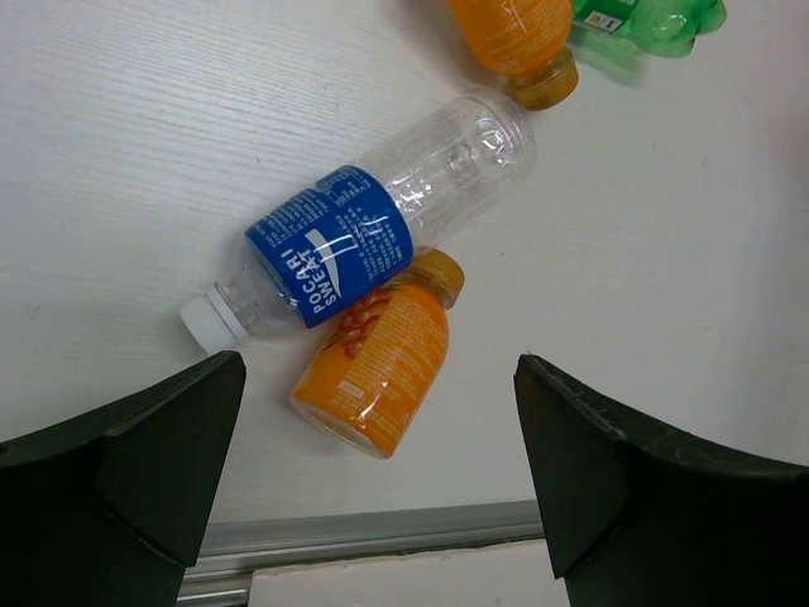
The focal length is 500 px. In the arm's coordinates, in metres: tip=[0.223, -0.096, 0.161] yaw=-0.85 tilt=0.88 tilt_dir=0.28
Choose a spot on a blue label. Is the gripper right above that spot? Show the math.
Blue label: at (335, 247)
Spot straight below the gripper: (288, 321)
Error right in the image: about 0.019 m
Error up in the image: about 0.035 m
Image right, in the arm's axes = (cos(yaw), sin(yaw)) = (cos(-0.85), sin(-0.85)) = (0.660, -0.751)
Image up, in the arm's axes = (-sin(yaw), cos(yaw)) = (0.751, 0.660)
Move = error right * image right + error up * image up = 0.019 * (0.660, -0.751) + 0.035 * (0.751, 0.660) = (0.039, 0.009) m
Goal = tip + move = (0.223, -0.096) + (0.039, 0.009) = (0.262, -0.087) m
Distance to move = sqrt(0.039^2 + 0.009^2) = 0.040 m
Lined up (within 0.02 m)? 0.040 >= 0.02, so no
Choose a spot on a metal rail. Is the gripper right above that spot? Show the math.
Metal rail: at (379, 525)
Spot straight below the gripper: (288, 321)
Error right in the image: about 0.071 m
Error up in the image: about -0.151 m
Image right, in the arm's axes = (cos(yaw), sin(yaw)) = (cos(-0.85), sin(-0.85)) = (0.660, -0.751)
Image up, in the arm's axes = (-sin(yaw), cos(yaw)) = (0.751, 0.660)
Move = error right * image right + error up * image up = 0.071 * (0.660, -0.751) + (-0.151) * (0.751, 0.660) = (-0.067, -0.153) m
Goal = tip + move = (0.223, -0.096) + (-0.067, -0.153) = (0.156, -0.249) m
Distance to move = sqrt((-0.067)^2 + (-0.153)^2) = 0.167 m
Lined up (within 0.02 m)? 0.167 >= 0.02, so no
